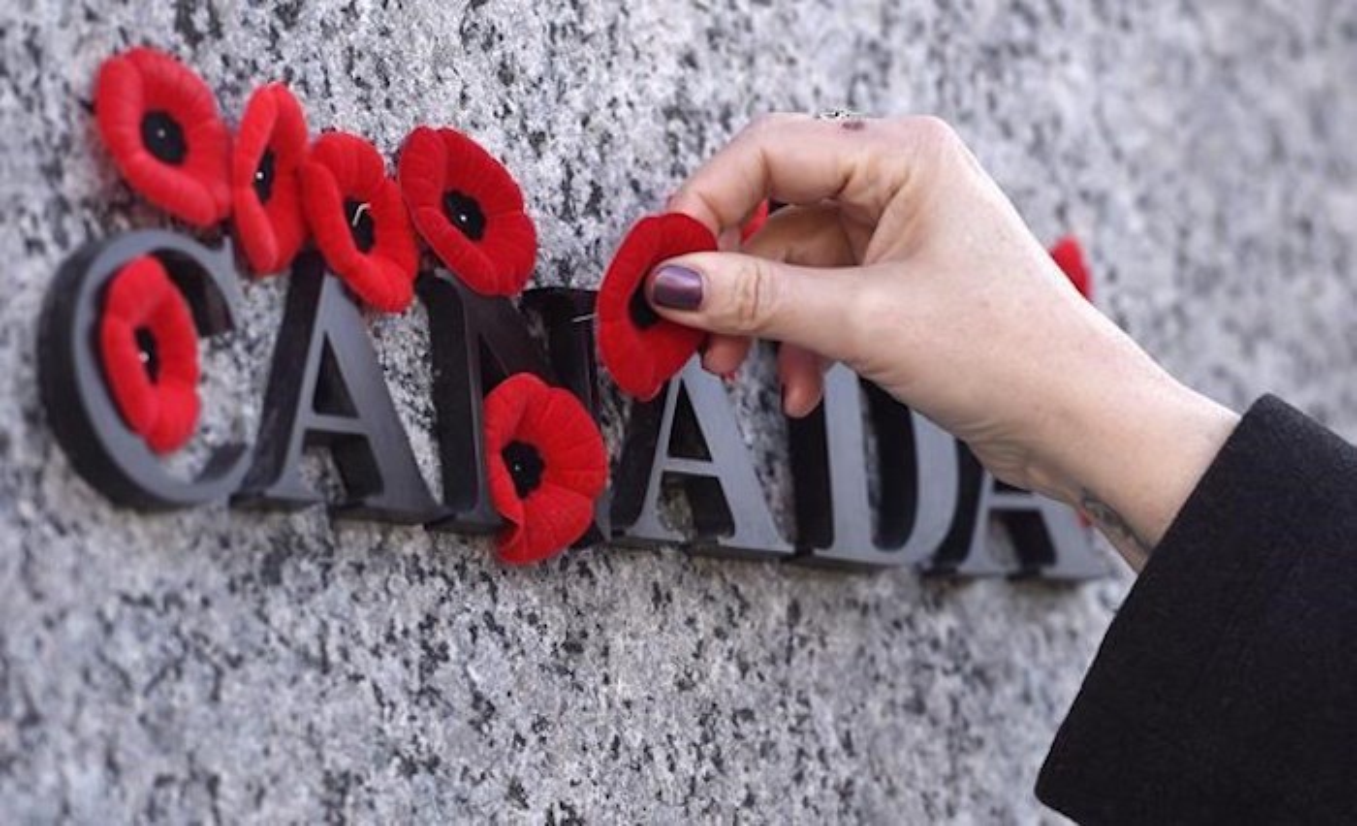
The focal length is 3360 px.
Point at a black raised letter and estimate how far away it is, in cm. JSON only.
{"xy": [90, 388], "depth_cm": 92.2}
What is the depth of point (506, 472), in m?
1.037
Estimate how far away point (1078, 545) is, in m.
1.302
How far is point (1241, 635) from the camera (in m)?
1.069
